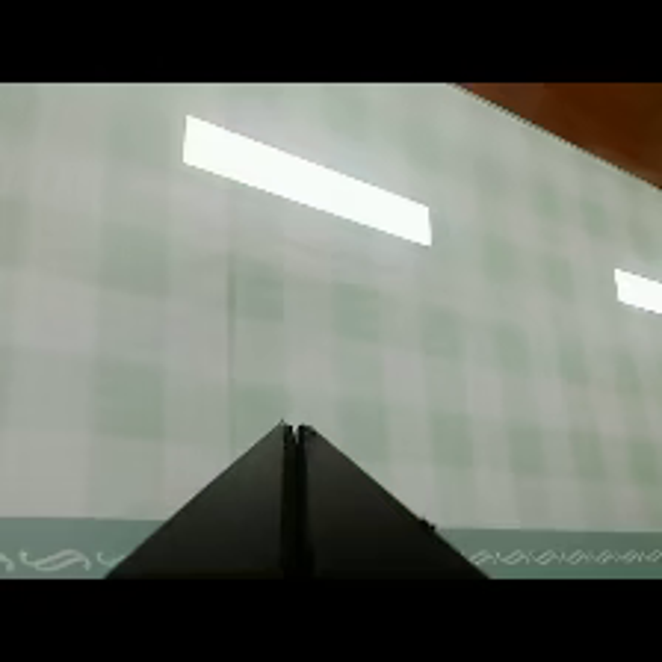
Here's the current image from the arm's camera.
Q: distance from camera to the spot at x=415, y=220?
A: 21.2 inches.
Q: Which is nearer in depth, the spot at x=99, y=104 or the spot at x=548, y=164?
A: The spot at x=99, y=104.
Q: Which is the closer of the two, the spot at x=246, y=140 or the spot at x=465, y=128?
A: The spot at x=246, y=140.
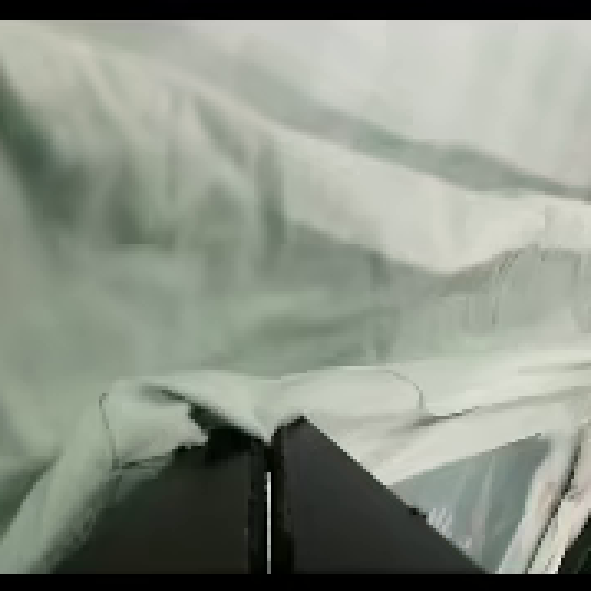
Q: distance from camera to the spot at x=430, y=490?
A: 19.2 inches.
Q: Which is nearer in depth, the spot at x=70, y=354 or the spot at x=308, y=67?
A: The spot at x=70, y=354.
Q: Which is the closer of the two, the spot at x=556, y=163 or the spot at x=183, y=305?
A: The spot at x=183, y=305.
